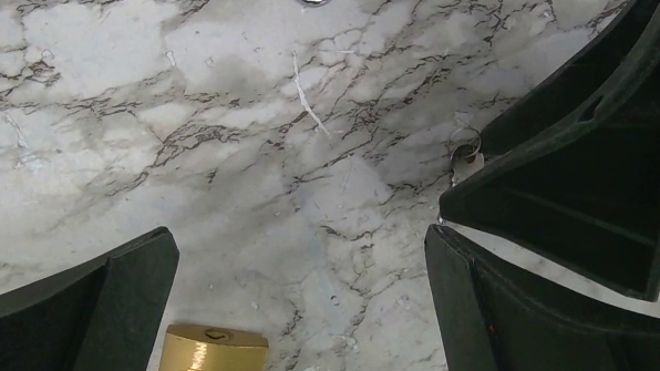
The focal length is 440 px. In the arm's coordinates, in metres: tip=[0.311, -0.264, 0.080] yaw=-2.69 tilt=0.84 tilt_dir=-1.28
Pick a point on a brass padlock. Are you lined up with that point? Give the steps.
Brass padlock: at (212, 367)
Spot straight below the gripper: (282, 213)
Gap right in the picture ≈ -0.035 m
Gap up in the picture ≈ -0.067 m
Picture right, in the arm's axes = (cos(yaw), sin(yaw)) = (cos(-2.69), sin(-2.69)) = (-0.900, -0.436)
Picture up, in the arm's axes = (-sin(yaw), cos(yaw)) = (0.436, -0.900)
Move = gap right * picture right + gap up * picture up = -0.035 * (-0.900, -0.436) + (-0.067) * (0.436, -0.900) = (0.002, 0.076) m
Target = tip + move = (0.311, -0.264) + (0.002, 0.076) = (0.313, -0.188) m
Distance to move = sqrt(0.002^2 + 0.076^2) = 0.076 m
Lined up (within 0.02 m)? 0.076 >= 0.02, so no
